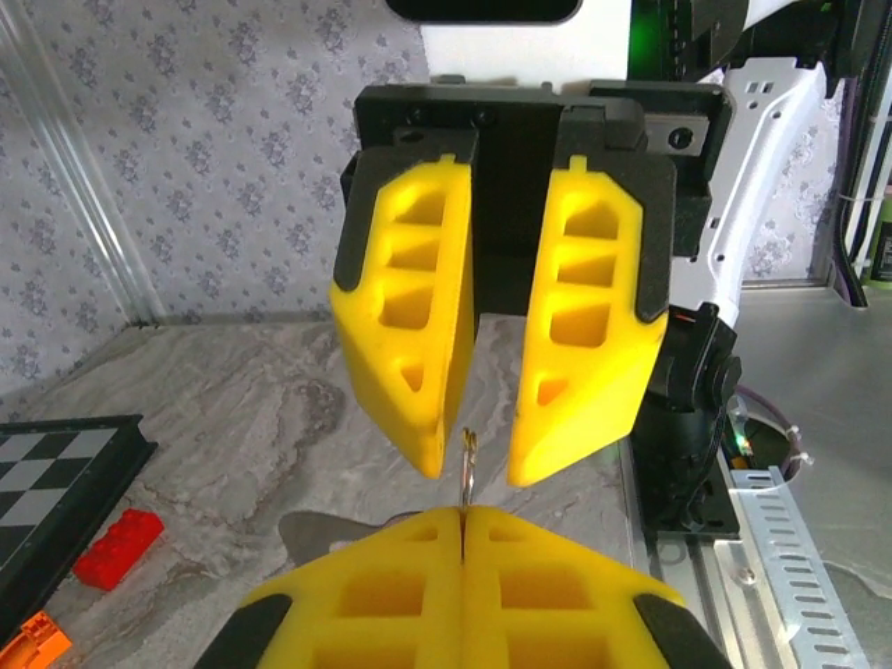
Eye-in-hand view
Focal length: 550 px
### From which side should air be blown at the red block at (109,558) to move it toward the photo's middle, right or left?
A. left B. right
A

### In a list sorted by increasing x-coordinate, would an object exactly at the image centre come after or before the chessboard at (66,470)?
A. after B. before
A

### If the wrist turned the camera away from the red block at (109,558), would it be turning right or left?
A. right B. left
A

